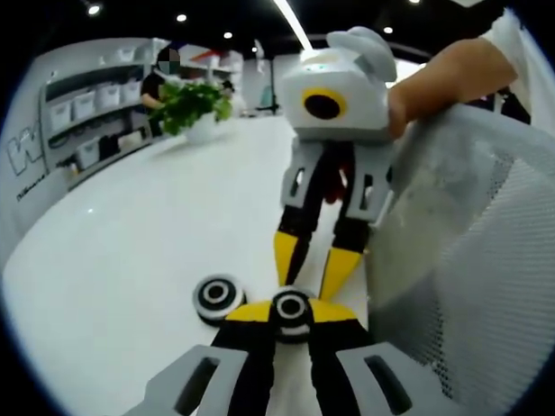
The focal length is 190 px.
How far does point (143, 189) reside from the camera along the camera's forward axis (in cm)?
37.7

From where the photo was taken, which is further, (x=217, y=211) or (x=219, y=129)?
(x=219, y=129)

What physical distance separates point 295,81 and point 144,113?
10.254 ft

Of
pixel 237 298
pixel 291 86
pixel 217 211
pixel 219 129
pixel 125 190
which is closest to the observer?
pixel 291 86

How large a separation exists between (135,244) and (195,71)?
3.52 metres

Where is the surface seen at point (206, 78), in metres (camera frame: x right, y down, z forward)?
(-1.315, -2.349, 2.740)

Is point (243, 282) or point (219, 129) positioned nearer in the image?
point (243, 282)

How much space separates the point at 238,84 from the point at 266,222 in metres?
4.58

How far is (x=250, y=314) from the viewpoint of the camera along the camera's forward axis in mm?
87

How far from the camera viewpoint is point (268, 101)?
5.949 feet

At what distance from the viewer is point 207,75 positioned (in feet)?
8.60

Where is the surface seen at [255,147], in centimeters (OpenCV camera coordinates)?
(-7.2, -19.6, 59.6)

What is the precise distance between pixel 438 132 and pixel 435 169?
4.8cm

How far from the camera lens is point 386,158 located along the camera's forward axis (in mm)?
119

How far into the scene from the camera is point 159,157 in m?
0.65

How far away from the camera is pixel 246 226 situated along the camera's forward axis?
9.33 inches

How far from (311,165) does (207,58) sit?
3750 mm

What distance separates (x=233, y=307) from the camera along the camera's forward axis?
4.81 inches

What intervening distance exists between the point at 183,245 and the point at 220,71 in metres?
4.05

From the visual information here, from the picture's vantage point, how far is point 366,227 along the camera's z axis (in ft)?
0.40

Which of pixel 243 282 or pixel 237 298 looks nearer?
pixel 237 298

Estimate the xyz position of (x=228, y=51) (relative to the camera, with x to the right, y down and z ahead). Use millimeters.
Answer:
(-1134, -3446, 3084)

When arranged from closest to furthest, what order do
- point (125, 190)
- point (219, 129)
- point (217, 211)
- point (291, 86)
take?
point (291, 86) < point (217, 211) < point (125, 190) < point (219, 129)
